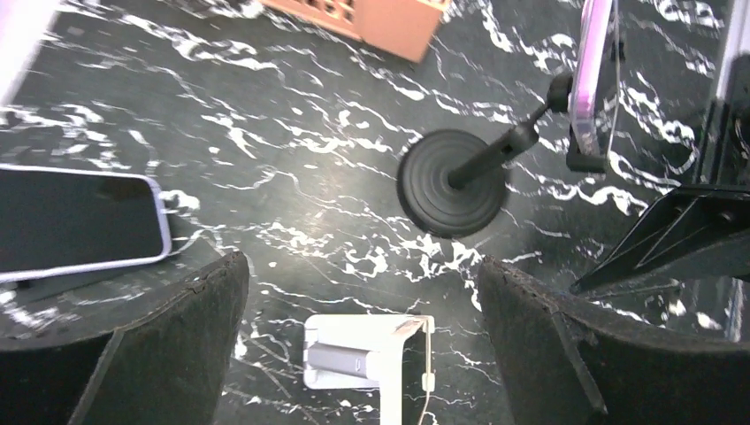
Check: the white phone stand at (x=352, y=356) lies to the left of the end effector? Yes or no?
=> yes
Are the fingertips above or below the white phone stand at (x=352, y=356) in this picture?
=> above
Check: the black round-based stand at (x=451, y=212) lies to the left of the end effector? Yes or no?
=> no
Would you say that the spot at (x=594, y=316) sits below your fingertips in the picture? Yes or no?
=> yes
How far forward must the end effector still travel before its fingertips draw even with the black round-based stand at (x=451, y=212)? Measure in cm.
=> 16.2 centimetres
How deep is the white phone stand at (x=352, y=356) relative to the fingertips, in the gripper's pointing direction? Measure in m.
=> 0.029 metres
